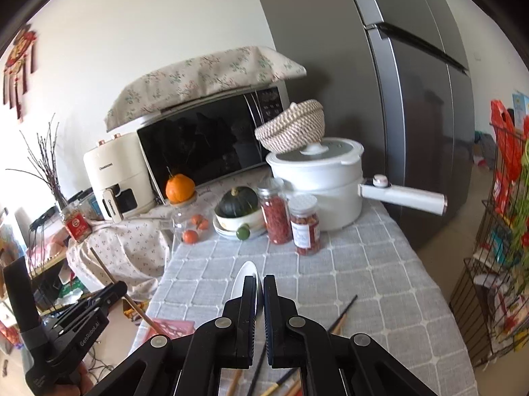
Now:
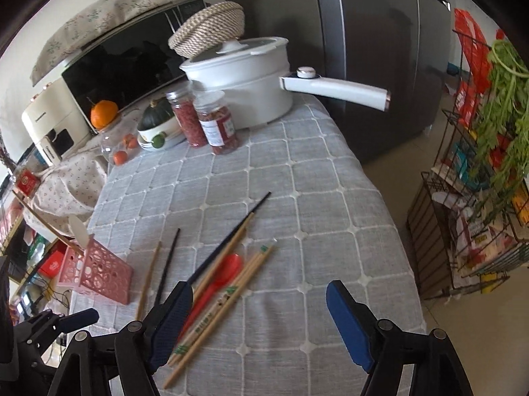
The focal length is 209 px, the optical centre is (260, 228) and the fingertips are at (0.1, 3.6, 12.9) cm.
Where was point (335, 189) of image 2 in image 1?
[408, 290]
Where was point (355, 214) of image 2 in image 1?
[425, 310]
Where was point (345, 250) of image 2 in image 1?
[420, 340]
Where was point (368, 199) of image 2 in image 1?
[433, 295]
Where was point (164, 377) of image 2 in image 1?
out of view
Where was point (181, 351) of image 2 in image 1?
out of view
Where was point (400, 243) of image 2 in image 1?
[457, 328]
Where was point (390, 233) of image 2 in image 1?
[450, 321]
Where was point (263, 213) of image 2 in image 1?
[353, 314]
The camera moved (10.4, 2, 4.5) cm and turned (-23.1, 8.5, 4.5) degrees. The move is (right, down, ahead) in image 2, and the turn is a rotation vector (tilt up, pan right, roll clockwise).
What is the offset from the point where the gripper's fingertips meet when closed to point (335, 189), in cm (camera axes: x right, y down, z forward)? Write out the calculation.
Match in image 1: (408, 290)
Lens distortion: too large to triangulate
Estimated depth: about 29.3 cm
Right of the camera: about 11.1 cm
Down from the camera: about -5.8 cm
From the fingertips = (right, down, depth) - fingertips = (11.1, -5.8, 29.3) - (0.1, 3.6, 12.9) = (11.0, -9.4, 16.4) cm
Is that point where the fingertips would close? no
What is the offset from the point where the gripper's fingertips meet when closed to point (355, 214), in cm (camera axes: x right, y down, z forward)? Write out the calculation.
Match in image 1: (425, 310)
Lens distortion: too large to triangulate
Estimated depth: about 26.4 cm
Right of the camera: about 13.0 cm
Down from the camera: about -1.9 cm
From the fingertips = (right, down, depth) - fingertips = (13.0, -1.9, 26.4) - (0.1, 3.6, 12.9) = (12.9, -5.5, 13.5) cm
Is that point where the fingertips would close? no
